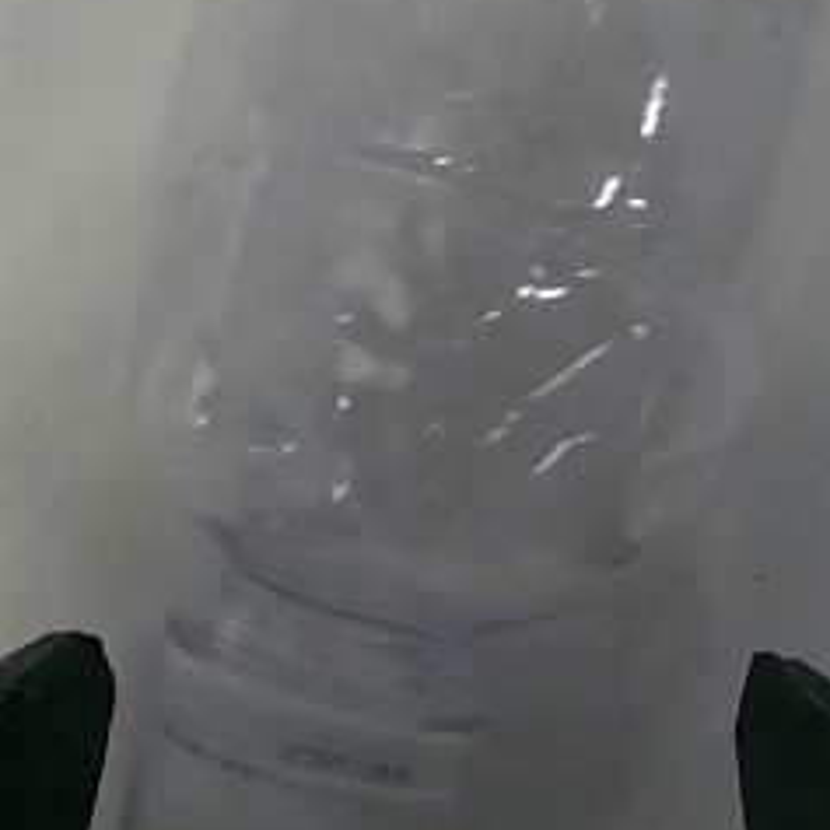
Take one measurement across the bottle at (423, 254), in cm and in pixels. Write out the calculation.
Physical span ~ 6.9 cm
Opposite edges: (172, 187), (751, 342)
Span in pixels = sqrt((751 - 172)**2 + (342 - 187)**2) = 599 px
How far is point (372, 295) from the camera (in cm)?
14.1
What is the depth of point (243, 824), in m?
0.140
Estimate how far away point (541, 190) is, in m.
0.144
